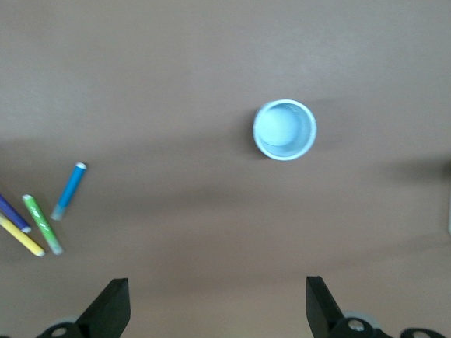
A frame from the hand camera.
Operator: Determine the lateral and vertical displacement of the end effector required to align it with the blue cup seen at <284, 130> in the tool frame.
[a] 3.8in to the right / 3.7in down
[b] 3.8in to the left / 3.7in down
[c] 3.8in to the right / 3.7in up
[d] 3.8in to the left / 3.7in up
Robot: [c]
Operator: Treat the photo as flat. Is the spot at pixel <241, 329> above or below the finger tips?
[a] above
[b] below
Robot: [b]
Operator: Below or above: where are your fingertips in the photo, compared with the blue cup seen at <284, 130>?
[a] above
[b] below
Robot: [b]
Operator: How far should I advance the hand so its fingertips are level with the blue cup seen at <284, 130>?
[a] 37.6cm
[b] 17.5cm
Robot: [a]
